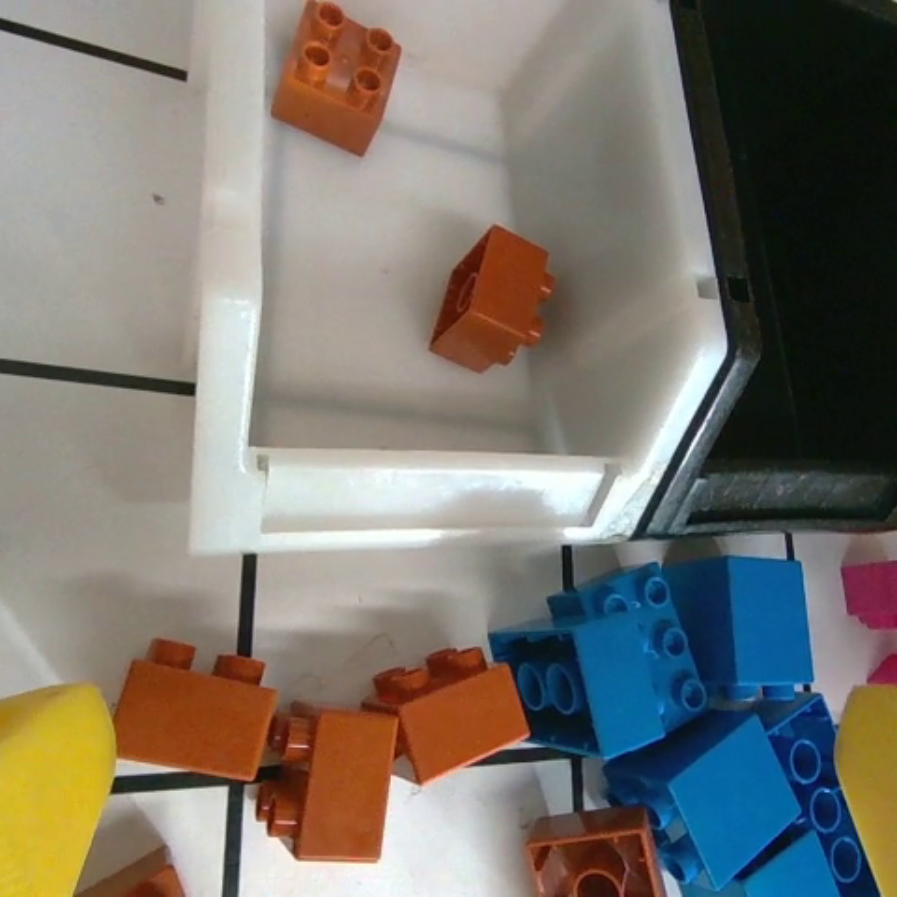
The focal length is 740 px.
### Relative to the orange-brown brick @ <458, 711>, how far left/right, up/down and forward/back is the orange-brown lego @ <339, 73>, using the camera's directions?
left 1.4 in, up 7.0 in, forward 1.7 in

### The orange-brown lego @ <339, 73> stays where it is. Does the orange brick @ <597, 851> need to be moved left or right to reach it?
left

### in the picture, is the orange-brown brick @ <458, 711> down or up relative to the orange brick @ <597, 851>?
up

